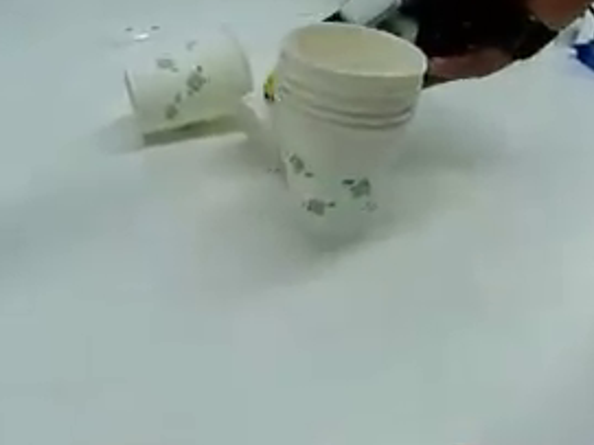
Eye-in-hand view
Please tell me the depth of the white worktop at x=16, y=286 as seen from the camera.
Roughly 220 millimetres
Which sits further from the lens, the surface at x=520, y=16 or the single paper cup at x=187, y=77?
The single paper cup at x=187, y=77
the camera and the surface at x=531, y=437 less than 100 millimetres apart?
No
